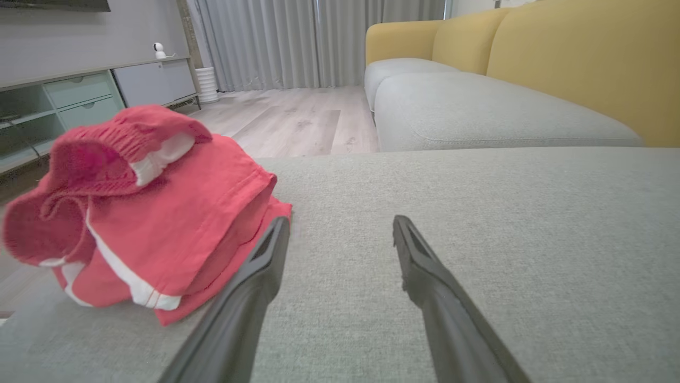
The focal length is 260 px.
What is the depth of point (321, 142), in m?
1.59
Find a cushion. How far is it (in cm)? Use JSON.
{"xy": [442, 110], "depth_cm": 69.0}
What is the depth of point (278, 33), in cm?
319.3
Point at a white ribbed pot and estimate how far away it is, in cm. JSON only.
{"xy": [209, 97], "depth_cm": 286.0}
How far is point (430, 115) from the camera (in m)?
0.68
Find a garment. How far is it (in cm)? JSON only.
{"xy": [145, 216], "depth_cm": 17.5}
